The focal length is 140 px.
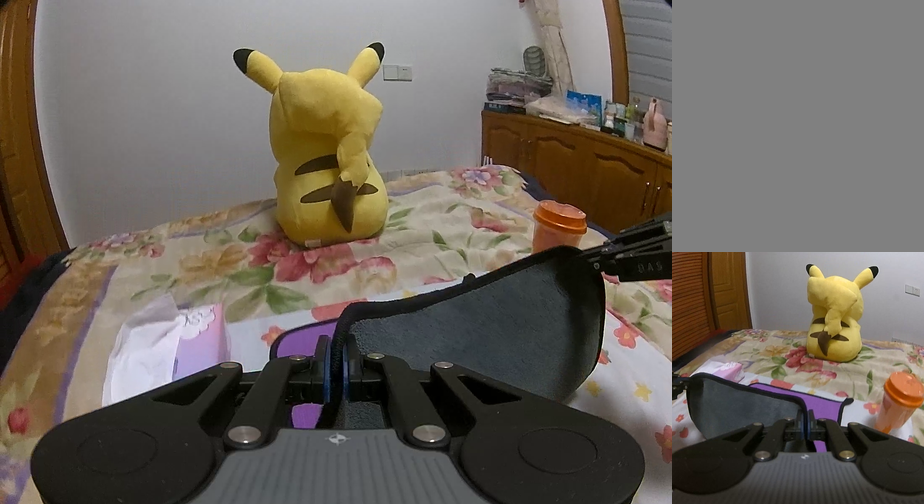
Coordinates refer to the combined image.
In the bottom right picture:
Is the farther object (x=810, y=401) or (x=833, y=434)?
(x=810, y=401)

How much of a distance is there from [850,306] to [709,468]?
53.5 centimetres

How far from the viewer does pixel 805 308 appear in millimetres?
1486

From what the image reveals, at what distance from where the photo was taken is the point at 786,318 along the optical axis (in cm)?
165.2

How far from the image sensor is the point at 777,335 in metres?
0.870

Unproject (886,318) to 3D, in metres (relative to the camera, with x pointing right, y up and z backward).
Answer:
(0.889, 0.608, -1.169)

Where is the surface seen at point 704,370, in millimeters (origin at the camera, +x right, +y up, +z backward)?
(-303, 27, -393)

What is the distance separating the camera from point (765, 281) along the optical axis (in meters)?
1.455

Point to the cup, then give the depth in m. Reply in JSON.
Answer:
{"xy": [899, 405], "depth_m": 0.177}

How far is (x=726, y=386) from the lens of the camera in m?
0.184

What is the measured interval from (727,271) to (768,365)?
1.533m

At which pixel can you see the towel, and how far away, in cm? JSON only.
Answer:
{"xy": [822, 407], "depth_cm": 33.9}

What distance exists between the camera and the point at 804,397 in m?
0.371

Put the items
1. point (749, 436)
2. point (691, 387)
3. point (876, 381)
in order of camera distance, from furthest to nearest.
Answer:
point (876, 381), point (691, 387), point (749, 436)

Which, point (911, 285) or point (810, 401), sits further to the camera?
point (911, 285)

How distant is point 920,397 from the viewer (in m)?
0.160

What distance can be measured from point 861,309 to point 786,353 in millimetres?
396

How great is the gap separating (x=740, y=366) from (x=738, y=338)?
1.555 ft

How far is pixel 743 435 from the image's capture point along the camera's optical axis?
7.8cm
